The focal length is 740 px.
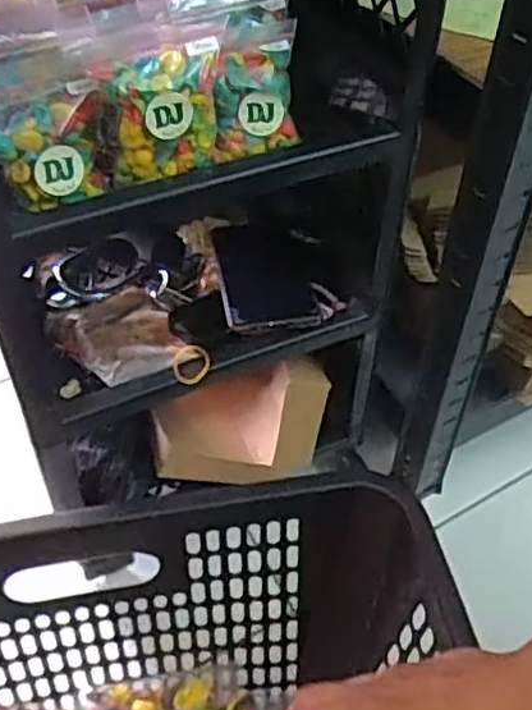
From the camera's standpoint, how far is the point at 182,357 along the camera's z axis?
23.78 inches

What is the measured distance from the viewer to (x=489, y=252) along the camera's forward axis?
575 mm

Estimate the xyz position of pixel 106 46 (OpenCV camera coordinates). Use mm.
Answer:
(-102, -197, 449)

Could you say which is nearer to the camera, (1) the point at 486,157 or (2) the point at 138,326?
(1) the point at 486,157

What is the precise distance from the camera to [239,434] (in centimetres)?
79.7

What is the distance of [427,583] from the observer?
0.460m

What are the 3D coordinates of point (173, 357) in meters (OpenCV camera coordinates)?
(-0.076, 0.000, 0.608)

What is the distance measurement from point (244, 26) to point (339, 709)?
1.296ft

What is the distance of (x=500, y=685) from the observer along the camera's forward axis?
37.5 cm

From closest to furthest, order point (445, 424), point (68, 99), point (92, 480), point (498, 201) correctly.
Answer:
point (68, 99) → point (498, 201) → point (92, 480) → point (445, 424)

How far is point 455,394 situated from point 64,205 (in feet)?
1.373

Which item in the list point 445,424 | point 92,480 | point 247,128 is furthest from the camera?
point 445,424

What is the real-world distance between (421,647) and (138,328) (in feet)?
1.056

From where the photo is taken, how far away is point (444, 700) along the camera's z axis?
1.221 ft

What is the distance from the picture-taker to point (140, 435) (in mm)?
676

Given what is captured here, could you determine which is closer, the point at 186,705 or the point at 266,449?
the point at 186,705

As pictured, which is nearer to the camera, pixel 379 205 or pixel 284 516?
pixel 284 516

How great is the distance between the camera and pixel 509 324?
2.336 feet

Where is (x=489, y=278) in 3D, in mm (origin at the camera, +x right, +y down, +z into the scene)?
(178, -63, 594)

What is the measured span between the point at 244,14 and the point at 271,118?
0.242 feet

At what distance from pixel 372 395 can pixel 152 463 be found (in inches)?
9.86

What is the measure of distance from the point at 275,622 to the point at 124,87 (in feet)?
1.272

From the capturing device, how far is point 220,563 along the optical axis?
51.6 centimetres
